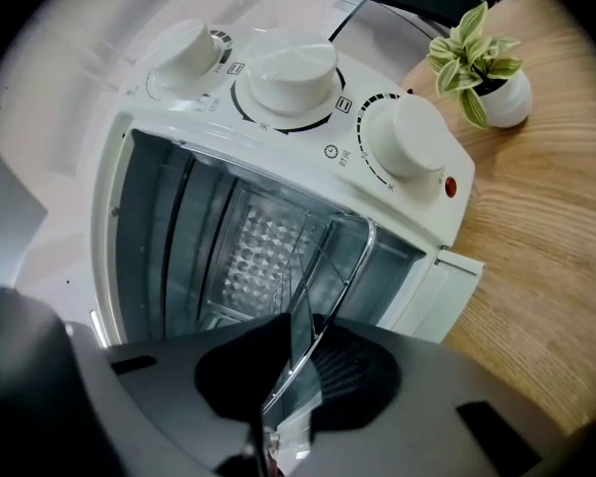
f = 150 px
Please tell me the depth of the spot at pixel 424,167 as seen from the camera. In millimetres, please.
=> About 53 mm from the camera.
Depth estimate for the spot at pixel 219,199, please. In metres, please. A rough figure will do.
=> Looks like 0.24 m.
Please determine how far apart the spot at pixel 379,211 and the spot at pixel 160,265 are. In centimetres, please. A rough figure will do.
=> 20 cm
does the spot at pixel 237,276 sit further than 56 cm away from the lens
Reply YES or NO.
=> NO
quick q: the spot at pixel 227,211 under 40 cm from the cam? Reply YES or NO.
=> YES
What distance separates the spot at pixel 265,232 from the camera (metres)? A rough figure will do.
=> It's 0.32 m away.
